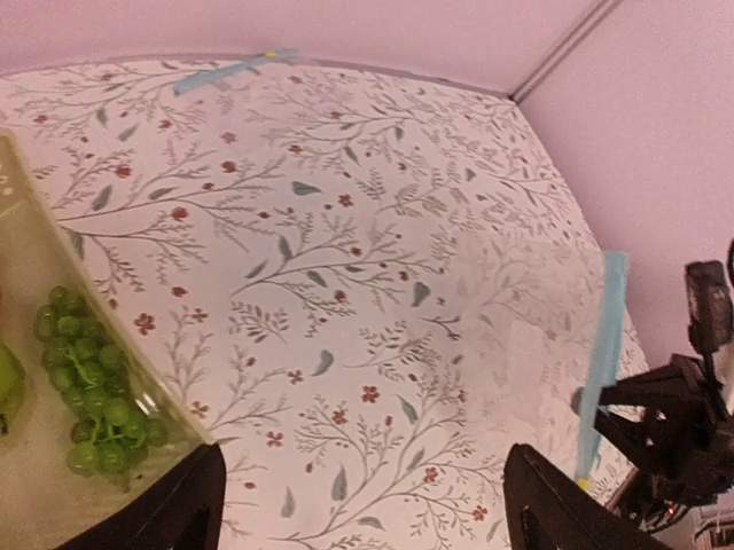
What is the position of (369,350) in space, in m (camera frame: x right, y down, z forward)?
(0.006, 0.072, 0.349)

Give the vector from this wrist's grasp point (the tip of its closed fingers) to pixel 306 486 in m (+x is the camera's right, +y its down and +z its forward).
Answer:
(-0.045, 0.118, 0.179)

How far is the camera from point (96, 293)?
193mm

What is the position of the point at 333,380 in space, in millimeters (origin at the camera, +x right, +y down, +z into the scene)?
(-26, 94, 322)

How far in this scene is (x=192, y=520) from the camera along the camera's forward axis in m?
0.074

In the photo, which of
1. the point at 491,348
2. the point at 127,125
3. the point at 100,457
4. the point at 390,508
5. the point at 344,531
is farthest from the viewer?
the point at 491,348

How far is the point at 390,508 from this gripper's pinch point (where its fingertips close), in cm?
25.0

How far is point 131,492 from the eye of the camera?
0.704 feet

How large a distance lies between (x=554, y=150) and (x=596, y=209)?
0.515ft

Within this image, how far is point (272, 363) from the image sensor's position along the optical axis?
1.003 feet

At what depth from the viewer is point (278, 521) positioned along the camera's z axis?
9.88 inches

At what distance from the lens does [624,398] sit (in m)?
0.206

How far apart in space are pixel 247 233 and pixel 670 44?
766 millimetres

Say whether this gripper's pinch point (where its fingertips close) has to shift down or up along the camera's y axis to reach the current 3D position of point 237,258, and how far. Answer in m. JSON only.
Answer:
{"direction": "up", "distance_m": 0.062}

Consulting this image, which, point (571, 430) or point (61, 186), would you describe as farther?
point (571, 430)

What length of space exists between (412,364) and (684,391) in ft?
0.784

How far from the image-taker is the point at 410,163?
48.4cm

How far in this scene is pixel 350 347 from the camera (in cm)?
34.2

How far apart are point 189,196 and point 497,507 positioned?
42.7cm

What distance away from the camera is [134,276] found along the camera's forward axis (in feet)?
0.927

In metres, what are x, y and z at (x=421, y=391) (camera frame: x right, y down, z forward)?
(0.055, 0.114, 0.354)

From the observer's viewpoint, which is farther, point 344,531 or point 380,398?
point 380,398

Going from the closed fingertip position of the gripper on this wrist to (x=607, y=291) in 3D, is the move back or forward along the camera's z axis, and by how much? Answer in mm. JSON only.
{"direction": "forward", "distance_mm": 110}

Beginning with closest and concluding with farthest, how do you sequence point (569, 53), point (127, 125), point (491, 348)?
1. point (127, 125)
2. point (491, 348)
3. point (569, 53)

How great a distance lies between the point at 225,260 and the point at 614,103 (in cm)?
73.2

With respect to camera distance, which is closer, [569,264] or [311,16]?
[311,16]

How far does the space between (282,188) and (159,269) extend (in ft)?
0.487
